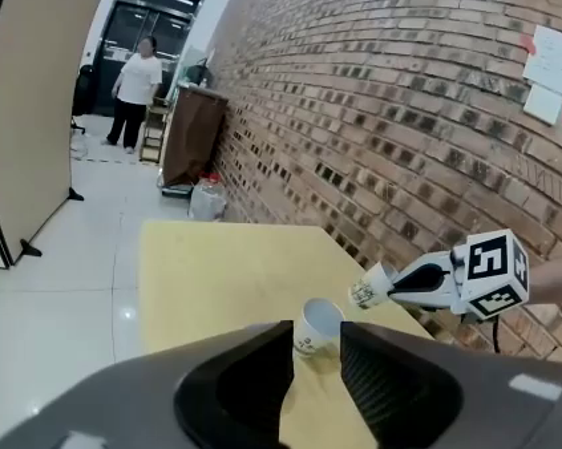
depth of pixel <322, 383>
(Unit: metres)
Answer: Approx. 0.268 m.
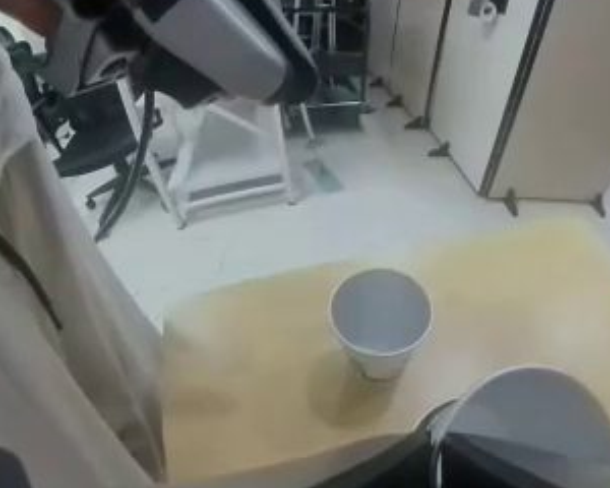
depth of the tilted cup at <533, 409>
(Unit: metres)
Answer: Approx. 0.083 m.
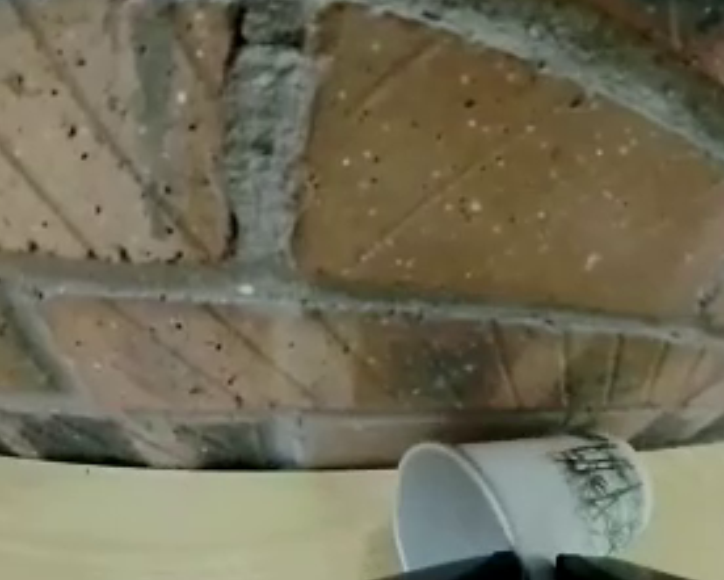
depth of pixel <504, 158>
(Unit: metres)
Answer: Approx. 0.081 m.
